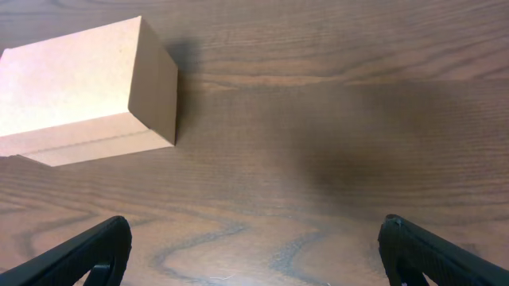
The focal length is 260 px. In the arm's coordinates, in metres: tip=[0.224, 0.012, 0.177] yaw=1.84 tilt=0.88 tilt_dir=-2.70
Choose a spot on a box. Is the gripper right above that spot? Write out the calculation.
Box: at (89, 79)
Spot straight below the gripper: (290, 252)
Error right in the picture ≈ -0.198 m
Error up in the picture ≈ 0.168 m
Picture right, in the arm's axes = (cos(yaw), sin(yaw)) = (cos(1.84), sin(1.84)) = (-0.266, 0.964)
Picture up, in the arm's axes = (-sin(yaw), cos(yaw)) = (-0.964, -0.266)
Move = error right × picture right + error up × picture up = -0.198 × (-0.266, 0.964) + 0.168 × (-0.964, -0.266) = (-0.109, -0.236) m
Goal = tip + move = (0.224, 0.012) + (-0.109, -0.236) = (0.115, -0.224) m
Distance to move = √((-0.109)² + (-0.236)²) = 0.260 m
Lined up (within 0.02 m)? 0.260 ≥ 0.02, so no
